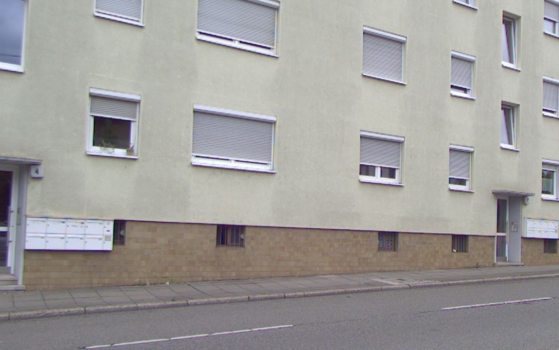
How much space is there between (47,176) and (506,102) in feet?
50.2

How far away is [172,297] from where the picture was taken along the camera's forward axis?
33.7 ft

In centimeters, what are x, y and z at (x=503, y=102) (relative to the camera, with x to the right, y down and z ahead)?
(787, -243, 1873)

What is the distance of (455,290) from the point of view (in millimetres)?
11311

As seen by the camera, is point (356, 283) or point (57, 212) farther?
point (356, 283)

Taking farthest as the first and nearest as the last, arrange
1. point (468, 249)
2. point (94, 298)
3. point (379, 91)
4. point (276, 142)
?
point (468, 249), point (379, 91), point (276, 142), point (94, 298)

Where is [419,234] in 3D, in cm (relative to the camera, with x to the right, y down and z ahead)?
(429, 175, 1618)

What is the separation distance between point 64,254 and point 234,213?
3943 millimetres

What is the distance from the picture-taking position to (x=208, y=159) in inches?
520

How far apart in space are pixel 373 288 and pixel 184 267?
14.6 ft

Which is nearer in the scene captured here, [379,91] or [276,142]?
[276,142]

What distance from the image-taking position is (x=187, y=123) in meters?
12.9

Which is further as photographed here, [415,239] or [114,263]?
[415,239]

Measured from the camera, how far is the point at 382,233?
1570 cm

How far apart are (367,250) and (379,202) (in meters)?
1.39

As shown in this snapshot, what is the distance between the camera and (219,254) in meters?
13.1

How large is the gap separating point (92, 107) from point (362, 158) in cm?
741

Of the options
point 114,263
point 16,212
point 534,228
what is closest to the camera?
point 16,212

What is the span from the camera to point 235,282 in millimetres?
12391

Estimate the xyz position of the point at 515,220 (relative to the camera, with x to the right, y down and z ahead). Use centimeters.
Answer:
(818, 151, 1829)

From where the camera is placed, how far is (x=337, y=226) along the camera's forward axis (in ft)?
48.6

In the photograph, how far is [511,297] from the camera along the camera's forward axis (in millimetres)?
9953

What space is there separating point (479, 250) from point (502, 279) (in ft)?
12.3
